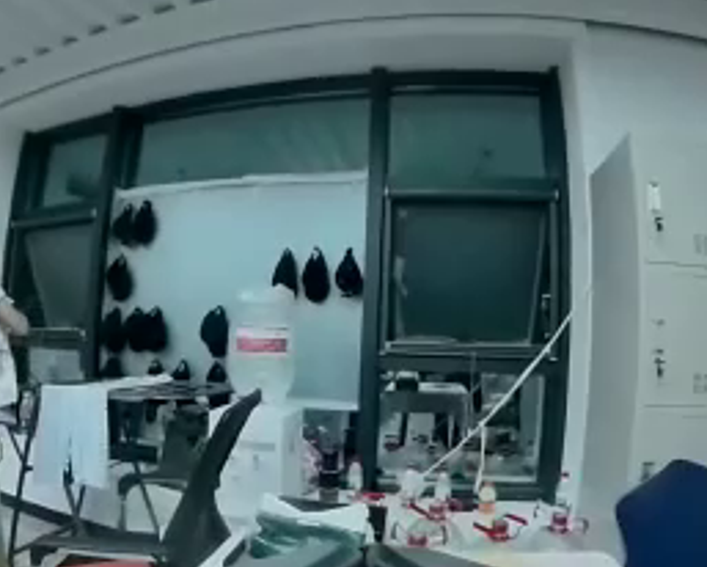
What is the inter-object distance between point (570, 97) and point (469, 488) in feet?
7.41

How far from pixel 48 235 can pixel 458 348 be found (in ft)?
10.51

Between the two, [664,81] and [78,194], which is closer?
[664,81]

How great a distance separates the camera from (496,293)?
7.637ft

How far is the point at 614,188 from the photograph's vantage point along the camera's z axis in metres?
1.60

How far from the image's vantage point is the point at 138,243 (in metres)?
2.72

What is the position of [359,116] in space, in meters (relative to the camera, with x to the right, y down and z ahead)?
(0.032, -1.079, 2.648)

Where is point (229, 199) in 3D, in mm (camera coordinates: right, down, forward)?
(-793, -551, 2645)

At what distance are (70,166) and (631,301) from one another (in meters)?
3.92

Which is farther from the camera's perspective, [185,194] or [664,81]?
[185,194]

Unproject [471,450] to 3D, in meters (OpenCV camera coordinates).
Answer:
(0.661, 0.917, 2.131)

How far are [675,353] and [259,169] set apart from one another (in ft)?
8.25

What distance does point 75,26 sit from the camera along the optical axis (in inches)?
96.95

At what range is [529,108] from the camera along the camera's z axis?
2486 millimetres

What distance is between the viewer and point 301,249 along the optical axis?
2.49 metres

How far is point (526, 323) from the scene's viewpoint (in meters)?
2.28

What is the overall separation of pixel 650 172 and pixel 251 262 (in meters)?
2.12

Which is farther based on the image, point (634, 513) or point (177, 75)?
point (177, 75)

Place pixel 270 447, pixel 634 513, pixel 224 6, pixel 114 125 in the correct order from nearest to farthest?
pixel 634 513, pixel 270 447, pixel 224 6, pixel 114 125

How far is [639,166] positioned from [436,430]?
64.48 inches

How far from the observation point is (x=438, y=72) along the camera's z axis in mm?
2553

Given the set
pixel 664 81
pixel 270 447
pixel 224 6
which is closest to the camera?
pixel 270 447

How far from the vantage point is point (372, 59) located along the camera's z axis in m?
2.49
